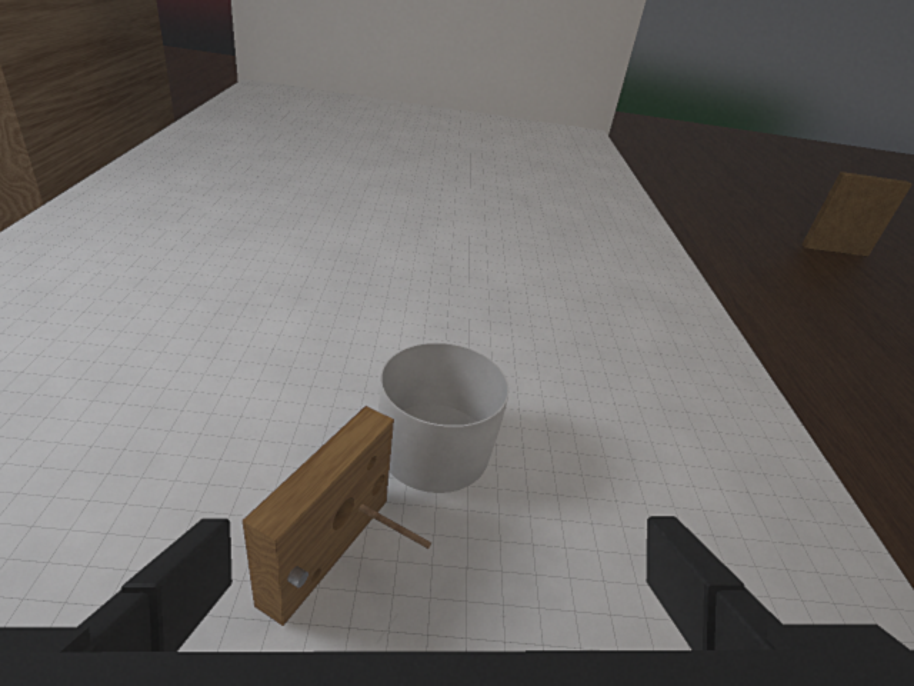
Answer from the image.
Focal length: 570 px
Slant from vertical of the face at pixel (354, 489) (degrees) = 1 deg
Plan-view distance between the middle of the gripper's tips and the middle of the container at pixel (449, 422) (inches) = 8.5 in
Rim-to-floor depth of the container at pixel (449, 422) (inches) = 2.3 in
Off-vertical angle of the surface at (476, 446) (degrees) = 2 deg
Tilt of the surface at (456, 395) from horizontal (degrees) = 86 deg
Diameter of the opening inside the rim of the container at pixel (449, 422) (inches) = 3.3 in
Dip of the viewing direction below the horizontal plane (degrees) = 35 deg
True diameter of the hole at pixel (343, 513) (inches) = 0.8 in
